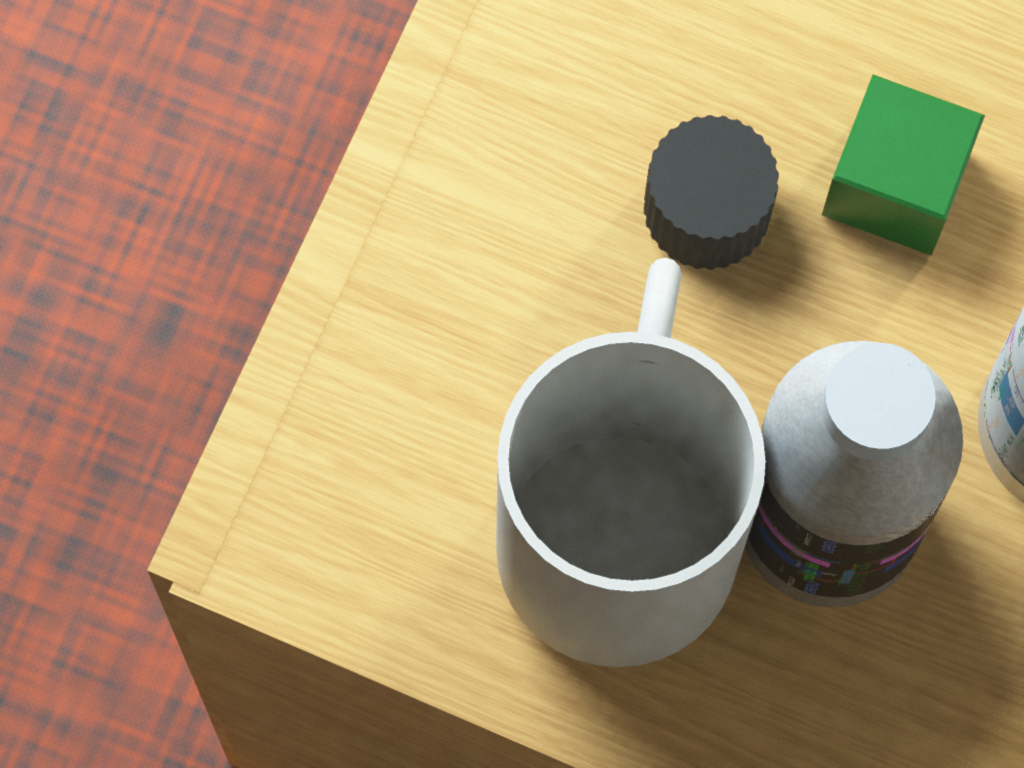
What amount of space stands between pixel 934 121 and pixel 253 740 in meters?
0.386

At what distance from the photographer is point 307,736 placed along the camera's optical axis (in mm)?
1230

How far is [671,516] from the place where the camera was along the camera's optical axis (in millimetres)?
1074

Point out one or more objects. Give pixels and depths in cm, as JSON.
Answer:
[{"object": "cap", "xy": [710, 192], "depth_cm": 107.4}, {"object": "mug", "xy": [626, 490], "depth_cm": 107.6}]

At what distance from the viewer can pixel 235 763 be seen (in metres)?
1.410

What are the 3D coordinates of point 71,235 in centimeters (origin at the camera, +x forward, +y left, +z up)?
(148.2, 18.9, 6.4)

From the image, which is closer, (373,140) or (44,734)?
(373,140)

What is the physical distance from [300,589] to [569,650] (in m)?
0.086

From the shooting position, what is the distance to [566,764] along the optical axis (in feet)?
3.470

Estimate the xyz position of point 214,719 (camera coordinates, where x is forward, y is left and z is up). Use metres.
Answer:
(1.316, 0.114, -0.128)

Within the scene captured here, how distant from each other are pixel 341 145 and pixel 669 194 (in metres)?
0.441

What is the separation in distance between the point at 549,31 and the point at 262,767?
373mm

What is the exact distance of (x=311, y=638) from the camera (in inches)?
41.98

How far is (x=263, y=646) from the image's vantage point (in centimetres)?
109.0

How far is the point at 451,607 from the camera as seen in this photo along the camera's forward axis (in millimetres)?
1069

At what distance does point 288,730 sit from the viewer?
48.67 inches

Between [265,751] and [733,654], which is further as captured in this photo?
[265,751]

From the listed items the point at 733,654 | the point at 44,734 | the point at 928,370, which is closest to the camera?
the point at 928,370
